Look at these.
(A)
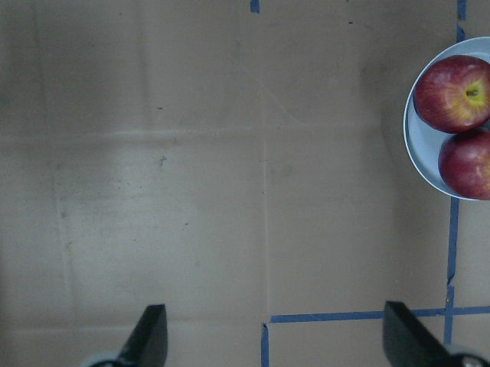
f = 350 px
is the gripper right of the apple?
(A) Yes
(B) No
(B)
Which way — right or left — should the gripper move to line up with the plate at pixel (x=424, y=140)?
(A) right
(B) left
(A)
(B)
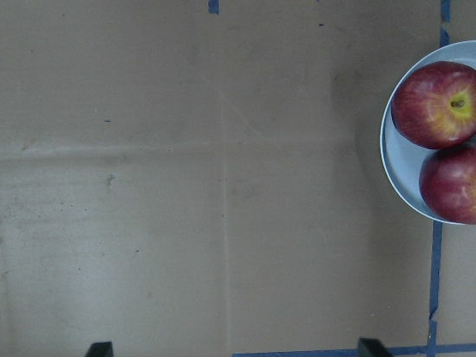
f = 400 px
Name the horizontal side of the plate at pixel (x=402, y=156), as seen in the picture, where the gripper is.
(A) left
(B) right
(A)
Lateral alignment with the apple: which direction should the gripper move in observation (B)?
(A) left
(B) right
(B)
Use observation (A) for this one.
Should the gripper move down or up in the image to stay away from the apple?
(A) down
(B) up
(A)
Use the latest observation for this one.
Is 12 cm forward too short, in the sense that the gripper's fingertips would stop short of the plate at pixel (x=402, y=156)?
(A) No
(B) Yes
(B)
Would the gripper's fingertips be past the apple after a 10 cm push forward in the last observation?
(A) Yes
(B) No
(B)
